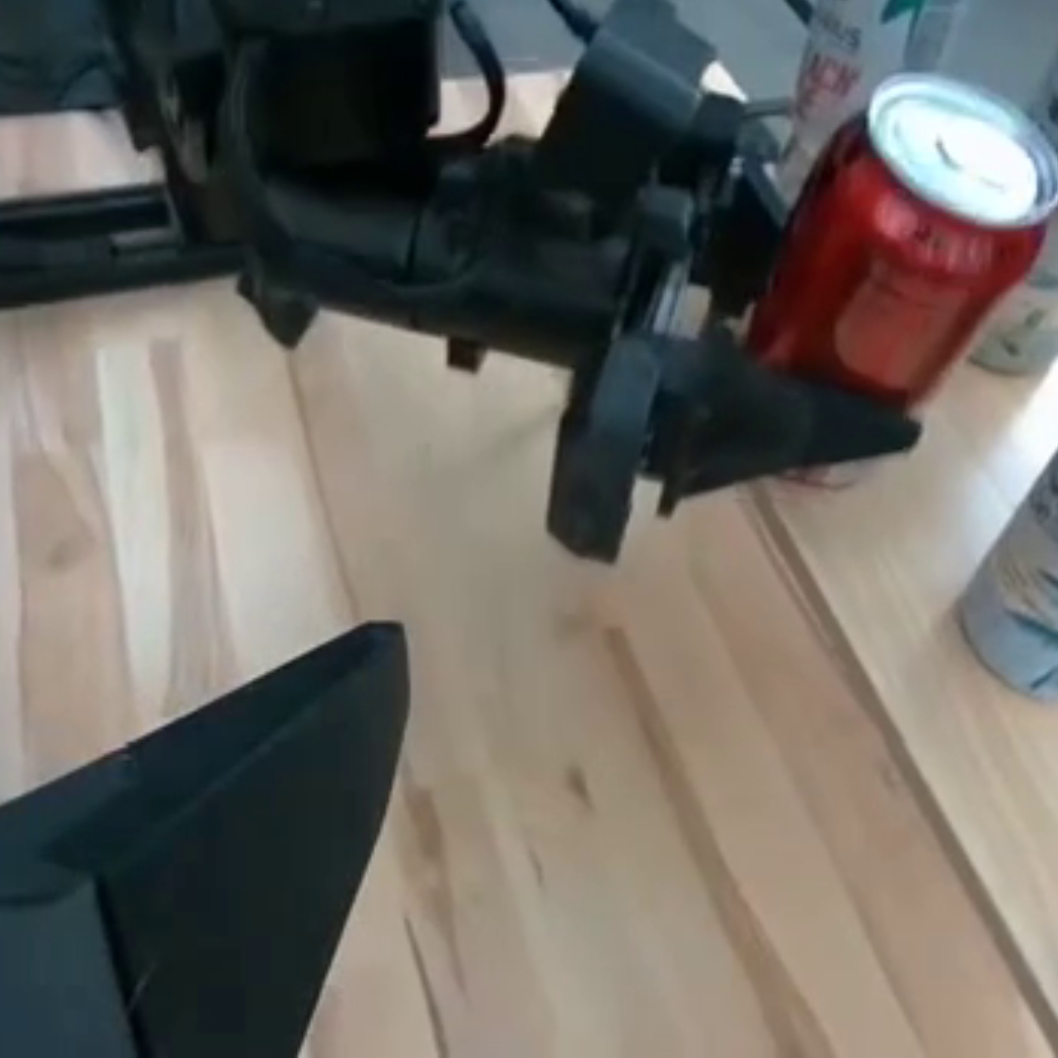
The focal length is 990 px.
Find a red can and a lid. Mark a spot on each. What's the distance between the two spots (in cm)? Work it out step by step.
Red can: pixel (931, 196), depth ≈ 25.2 cm
Lid: pixel (959, 144), depth ≈ 27.2 cm
Offset in the image plane ≈ 2.4 cm
Depth offset = 27.2 - 25.2 = 2.0 cm
Distance = √(offset in the image plane² + depth offset²) = √(2.4² + 2.0²) = 3.1 cm
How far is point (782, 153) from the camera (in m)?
0.42
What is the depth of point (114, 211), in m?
0.59
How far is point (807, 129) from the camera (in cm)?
40.9
